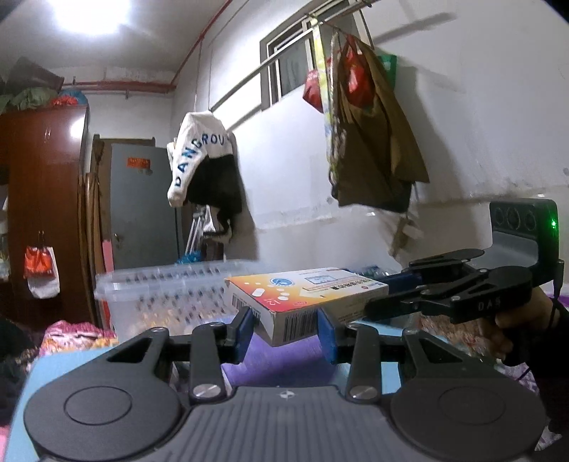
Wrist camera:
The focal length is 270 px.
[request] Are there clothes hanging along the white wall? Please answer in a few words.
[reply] Yes, there are.
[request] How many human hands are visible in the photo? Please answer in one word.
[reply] One
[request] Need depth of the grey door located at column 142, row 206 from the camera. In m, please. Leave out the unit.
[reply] 2.51
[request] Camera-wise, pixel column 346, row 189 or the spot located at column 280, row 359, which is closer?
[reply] spot located at column 280, row 359
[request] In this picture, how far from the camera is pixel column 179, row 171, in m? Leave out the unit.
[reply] 1.32
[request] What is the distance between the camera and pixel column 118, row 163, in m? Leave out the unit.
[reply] 2.29
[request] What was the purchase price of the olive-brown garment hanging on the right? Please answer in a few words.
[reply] The photo cannot show that.
